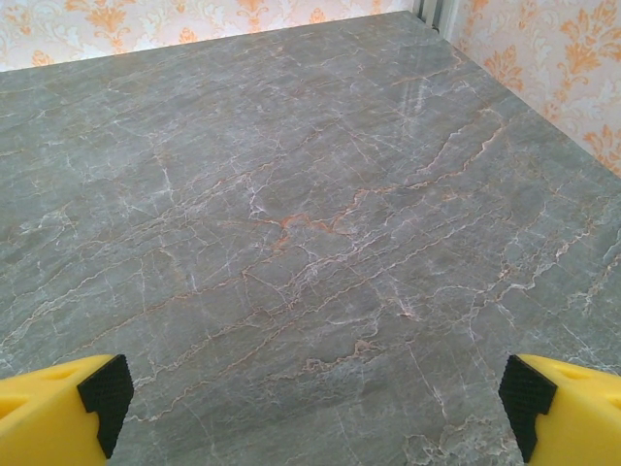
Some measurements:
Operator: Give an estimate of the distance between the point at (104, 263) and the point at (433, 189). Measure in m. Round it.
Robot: 0.19m
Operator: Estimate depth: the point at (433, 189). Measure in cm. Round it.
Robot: 23cm
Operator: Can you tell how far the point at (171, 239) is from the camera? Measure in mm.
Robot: 211mm
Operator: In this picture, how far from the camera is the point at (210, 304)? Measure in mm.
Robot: 184mm
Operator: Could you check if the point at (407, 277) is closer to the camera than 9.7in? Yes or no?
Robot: yes
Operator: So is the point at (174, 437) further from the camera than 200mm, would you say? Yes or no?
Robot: no
